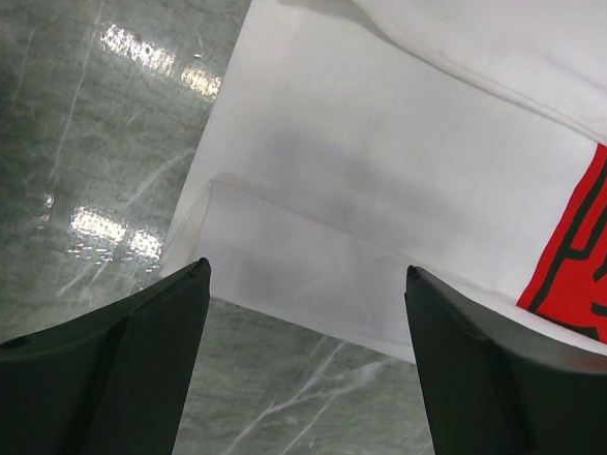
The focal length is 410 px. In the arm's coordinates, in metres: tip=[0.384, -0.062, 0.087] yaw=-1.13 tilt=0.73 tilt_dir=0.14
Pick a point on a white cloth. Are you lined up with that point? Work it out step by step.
White cloth: at (351, 164)
Going straight down, the gripper lands at: (278, 232)
Error right in the image ≈ 0.039 m
Error up in the image ≈ 0.037 m
Image right, in the arm's axes = (cos(yaw), sin(yaw)) = (cos(-1.13), sin(-1.13)) = (0.427, -0.904)
Image up, in the arm's axes = (-sin(yaw), cos(yaw)) = (0.904, 0.427)
Move = error right × image right + error up × image up = 0.039 × (0.427, -0.904) + 0.037 × (0.904, 0.427) = (0.050, -0.019) m
Target = tip + move = (0.384, -0.062) + (0.050, -0.019) = (0.434, -0.081) m
Distance to move = √(0.050² + (-0.019)²) = 0.053 m
Lined up (within 0.02 m)? 0.053 ≥ 0.02, so no
